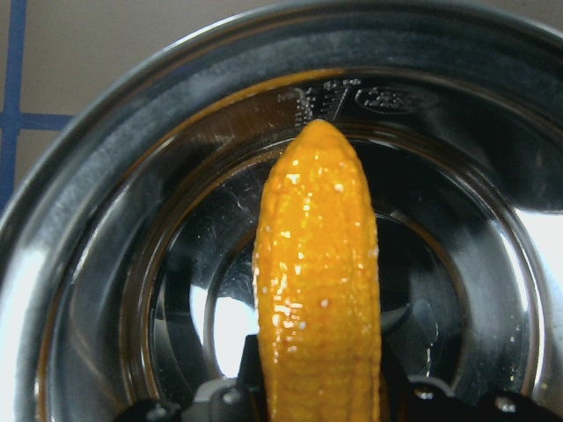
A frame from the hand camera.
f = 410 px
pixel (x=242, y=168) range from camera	0.189 metres
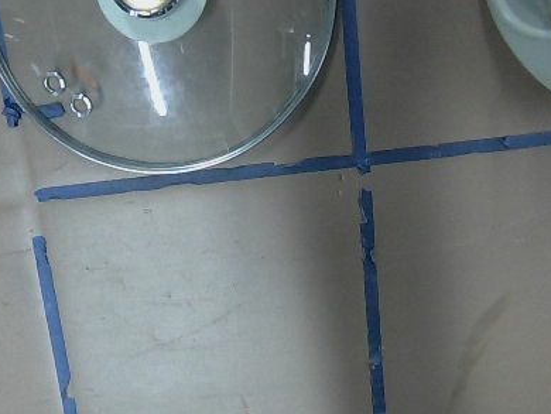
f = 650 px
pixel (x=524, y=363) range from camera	0.510 metres
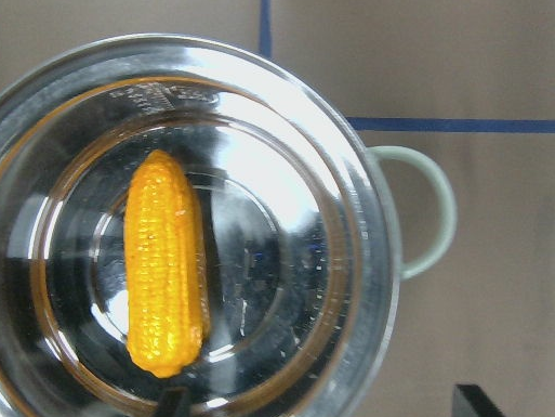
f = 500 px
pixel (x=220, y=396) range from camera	0.311 metres
